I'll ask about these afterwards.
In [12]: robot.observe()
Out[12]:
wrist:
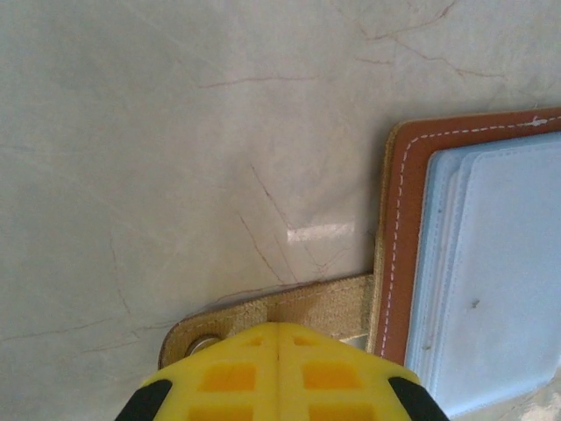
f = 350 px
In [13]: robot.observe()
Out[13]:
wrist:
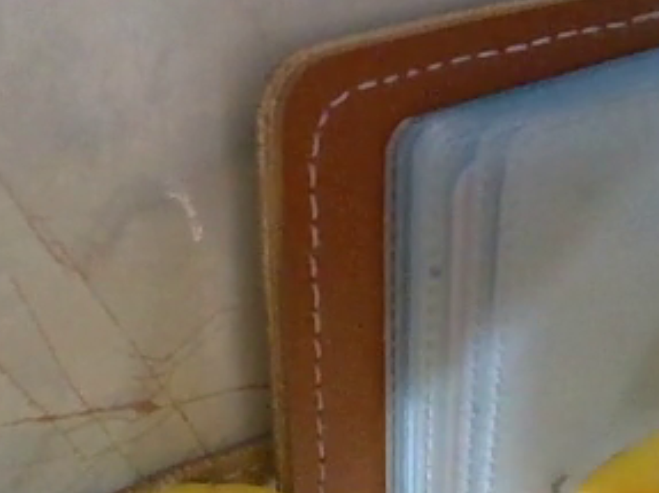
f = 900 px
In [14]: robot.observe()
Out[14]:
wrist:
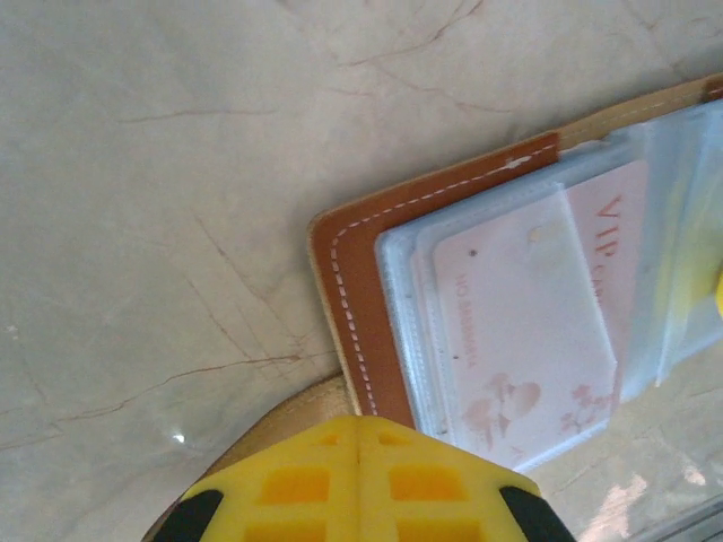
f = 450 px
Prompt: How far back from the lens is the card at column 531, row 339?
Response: Approximately 9.6 centimetres.

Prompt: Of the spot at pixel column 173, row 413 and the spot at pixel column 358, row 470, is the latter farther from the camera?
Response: No.

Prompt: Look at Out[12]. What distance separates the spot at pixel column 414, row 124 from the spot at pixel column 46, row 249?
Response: Approximately 8.3 centimetres.

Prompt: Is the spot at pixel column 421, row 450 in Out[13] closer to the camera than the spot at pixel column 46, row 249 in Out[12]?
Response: No.

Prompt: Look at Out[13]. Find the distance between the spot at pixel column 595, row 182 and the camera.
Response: Approximately 9.2 centimetres.

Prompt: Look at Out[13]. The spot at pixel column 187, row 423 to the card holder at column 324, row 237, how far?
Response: Approximately 2.4 centimetres.

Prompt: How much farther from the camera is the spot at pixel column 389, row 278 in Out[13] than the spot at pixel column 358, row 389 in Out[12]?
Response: 2.7 centimetres.

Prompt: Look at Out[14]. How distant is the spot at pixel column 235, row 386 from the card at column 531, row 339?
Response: Approximately 6.5 centimetres.

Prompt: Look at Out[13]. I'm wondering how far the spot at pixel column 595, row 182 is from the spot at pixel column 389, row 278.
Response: Approximately 2.3 centimetres.

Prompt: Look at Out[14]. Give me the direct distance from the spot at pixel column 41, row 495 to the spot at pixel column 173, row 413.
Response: Approximately 2.9 centimetres.

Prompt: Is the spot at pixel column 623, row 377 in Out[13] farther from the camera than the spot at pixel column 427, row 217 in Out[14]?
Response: Yes.

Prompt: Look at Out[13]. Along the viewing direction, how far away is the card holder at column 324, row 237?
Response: Approximately 8.1 centimetres.

